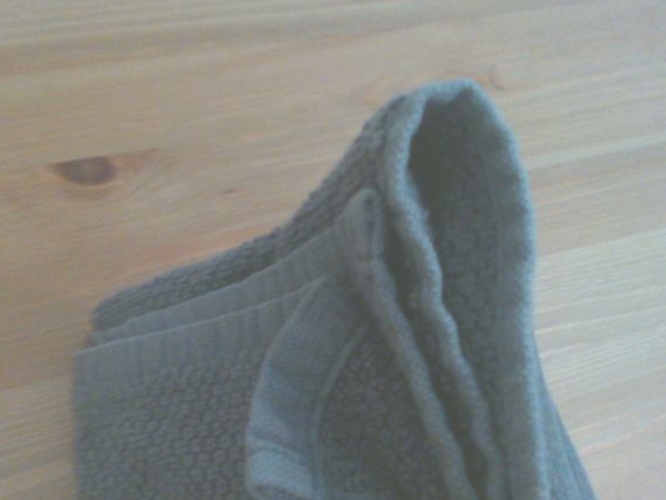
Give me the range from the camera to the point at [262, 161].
337 millimeters

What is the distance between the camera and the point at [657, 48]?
414 millimeters

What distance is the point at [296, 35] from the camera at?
362 millimeters

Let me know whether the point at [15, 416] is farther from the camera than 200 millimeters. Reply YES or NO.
YES

